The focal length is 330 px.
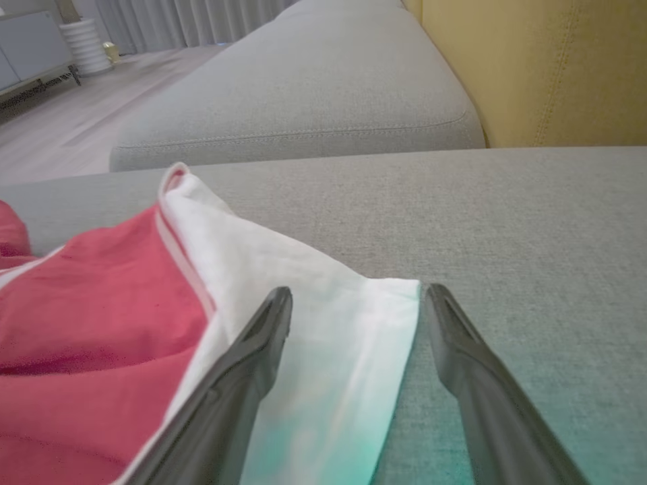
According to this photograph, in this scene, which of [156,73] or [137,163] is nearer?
[137,163]

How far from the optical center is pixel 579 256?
146 millimetres

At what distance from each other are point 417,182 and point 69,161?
1661 millimetres

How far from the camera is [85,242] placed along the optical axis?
162 mm

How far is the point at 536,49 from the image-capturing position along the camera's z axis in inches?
13.68

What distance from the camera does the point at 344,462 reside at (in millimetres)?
94

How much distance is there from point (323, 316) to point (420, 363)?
40 mm

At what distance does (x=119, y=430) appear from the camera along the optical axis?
9.8cm

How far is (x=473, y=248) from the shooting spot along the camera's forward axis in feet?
0.526

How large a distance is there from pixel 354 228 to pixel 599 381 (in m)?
0.128

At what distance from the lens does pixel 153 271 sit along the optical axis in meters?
0.151

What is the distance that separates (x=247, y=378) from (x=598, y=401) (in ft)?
0.366

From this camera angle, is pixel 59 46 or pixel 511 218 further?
pixel 59 46

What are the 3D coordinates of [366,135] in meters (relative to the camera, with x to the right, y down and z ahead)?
(0.056, -0.137, 0.434)

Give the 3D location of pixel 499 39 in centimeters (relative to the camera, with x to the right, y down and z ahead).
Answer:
(23.0, -26.6, 42.9)

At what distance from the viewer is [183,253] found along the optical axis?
141mm

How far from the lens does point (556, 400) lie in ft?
0.323

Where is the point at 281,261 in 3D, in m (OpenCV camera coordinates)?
(-0.017, 0.008, 0.136)

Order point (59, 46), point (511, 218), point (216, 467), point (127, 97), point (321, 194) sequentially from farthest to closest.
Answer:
1. point (59, 46)
2. point (127, 97)
3. point (321, 194)
4. point (511, 218)
5. point (216, 467)

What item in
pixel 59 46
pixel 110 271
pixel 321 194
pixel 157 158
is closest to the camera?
pixel 110 271

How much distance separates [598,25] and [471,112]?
17.1cm

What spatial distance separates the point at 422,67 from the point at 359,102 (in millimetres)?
166

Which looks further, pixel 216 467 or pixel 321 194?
pixel 321 194
